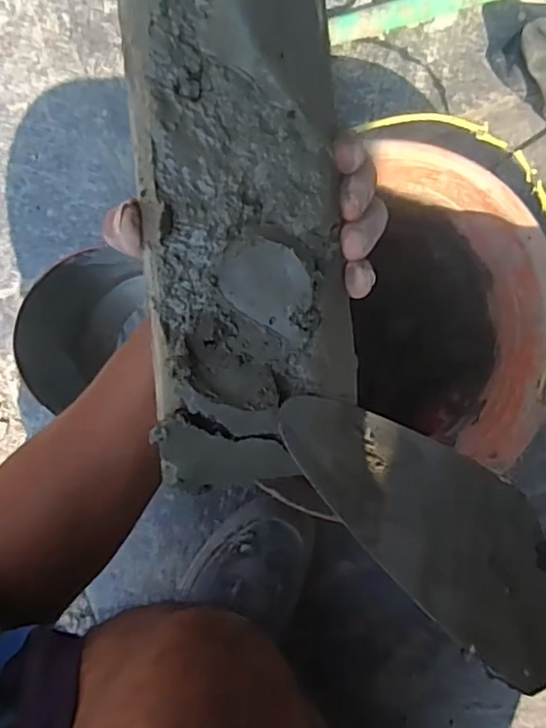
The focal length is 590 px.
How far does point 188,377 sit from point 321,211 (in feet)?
0.27

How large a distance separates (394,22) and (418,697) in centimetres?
69.8

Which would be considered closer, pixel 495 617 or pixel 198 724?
pixel 198 724

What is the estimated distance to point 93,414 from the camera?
35.9cm

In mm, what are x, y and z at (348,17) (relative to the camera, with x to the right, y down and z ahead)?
(79, -360, 587)

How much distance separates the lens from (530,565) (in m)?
0.26

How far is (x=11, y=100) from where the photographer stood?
63.0 centimetres

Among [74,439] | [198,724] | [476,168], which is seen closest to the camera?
[198,724]

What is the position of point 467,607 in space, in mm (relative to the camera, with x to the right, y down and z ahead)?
(77, 95, 235)

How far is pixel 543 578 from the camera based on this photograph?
26.1 cm

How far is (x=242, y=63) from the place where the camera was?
21.1cm

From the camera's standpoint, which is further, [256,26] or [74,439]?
[74,439]

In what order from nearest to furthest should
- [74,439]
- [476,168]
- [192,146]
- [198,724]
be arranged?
[198,724] → [192,146] → [74,439] → [476,168]

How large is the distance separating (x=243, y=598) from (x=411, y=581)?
14.70 inches

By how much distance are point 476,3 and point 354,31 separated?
143 millimetres

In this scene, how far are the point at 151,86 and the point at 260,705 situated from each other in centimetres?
22.9

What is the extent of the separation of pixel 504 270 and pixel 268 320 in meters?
0.32

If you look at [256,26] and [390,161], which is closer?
[256,26]

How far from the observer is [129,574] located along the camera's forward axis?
615 millimetres

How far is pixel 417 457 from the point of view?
26.1 cm

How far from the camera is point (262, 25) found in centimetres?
20.6

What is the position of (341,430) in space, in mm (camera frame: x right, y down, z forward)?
(28, 26, 239)

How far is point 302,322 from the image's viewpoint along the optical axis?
0.756 feet
